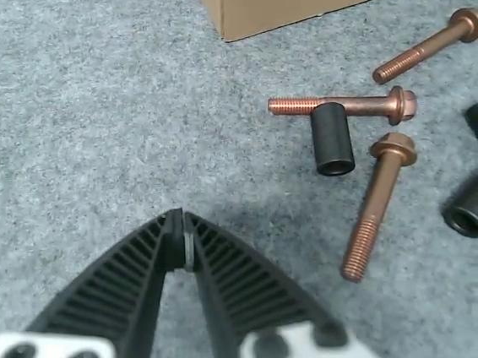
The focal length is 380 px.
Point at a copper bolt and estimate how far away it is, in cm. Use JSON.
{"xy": [394, 150], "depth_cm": 16.7}
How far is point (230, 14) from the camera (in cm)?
19.3
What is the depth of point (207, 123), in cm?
18.8
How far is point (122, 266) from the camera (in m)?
0.10
